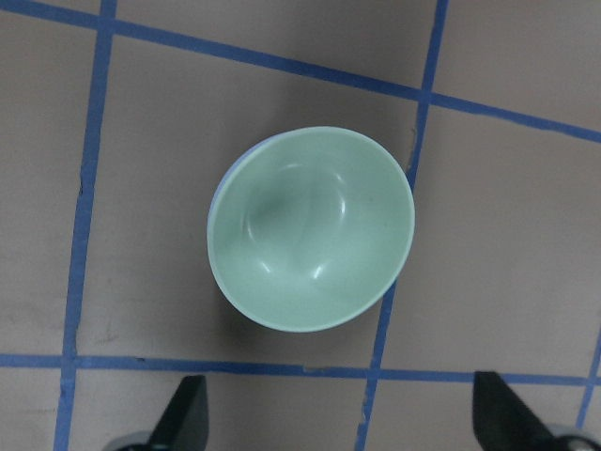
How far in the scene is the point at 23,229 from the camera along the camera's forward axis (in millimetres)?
297

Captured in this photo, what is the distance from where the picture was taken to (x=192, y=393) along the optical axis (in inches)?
5.13

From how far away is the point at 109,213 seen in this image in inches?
12.16

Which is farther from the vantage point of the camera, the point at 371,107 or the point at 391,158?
the point at 371,107

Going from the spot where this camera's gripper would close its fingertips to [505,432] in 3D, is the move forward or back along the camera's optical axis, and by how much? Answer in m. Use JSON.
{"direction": "back", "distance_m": 0.038}

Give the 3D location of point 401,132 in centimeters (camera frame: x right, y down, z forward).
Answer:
(8.0, -7.7, 35.4)

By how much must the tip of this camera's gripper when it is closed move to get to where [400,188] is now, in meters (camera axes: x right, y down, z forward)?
(0.053, -0.083, 0.130)

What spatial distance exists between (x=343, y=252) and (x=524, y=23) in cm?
24.9

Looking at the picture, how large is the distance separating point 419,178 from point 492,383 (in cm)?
24.9

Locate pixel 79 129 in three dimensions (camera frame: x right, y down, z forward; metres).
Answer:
(-0.153, -0.067, 0.297)

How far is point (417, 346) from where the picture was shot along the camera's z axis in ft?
1.264

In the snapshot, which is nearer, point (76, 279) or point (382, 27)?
point (76, 279)

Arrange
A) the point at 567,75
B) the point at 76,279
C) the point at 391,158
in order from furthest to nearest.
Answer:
the point at 567,75
the point at 76,279
the point at 391,158

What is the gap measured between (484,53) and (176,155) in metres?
0.263

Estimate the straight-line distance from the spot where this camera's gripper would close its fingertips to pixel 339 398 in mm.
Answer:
232

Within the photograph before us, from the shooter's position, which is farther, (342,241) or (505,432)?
(342,241)

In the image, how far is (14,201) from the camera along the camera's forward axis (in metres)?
0.293

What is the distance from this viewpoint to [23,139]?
289mm

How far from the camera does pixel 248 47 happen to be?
1.037ft

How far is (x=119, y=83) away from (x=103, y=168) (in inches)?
2.35

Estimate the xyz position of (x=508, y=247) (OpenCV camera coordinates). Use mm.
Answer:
(186, 18, 394)

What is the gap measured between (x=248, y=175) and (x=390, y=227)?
0.106 m

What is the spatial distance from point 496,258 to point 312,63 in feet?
0.772

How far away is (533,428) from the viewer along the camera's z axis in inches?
4.36

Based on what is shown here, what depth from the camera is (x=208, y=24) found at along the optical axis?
1.009 feet

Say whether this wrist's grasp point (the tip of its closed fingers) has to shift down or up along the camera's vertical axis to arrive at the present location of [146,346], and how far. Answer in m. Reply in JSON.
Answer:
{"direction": "down", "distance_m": 0.032}

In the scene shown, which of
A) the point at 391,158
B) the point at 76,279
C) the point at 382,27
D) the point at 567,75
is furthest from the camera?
the point at 567,75
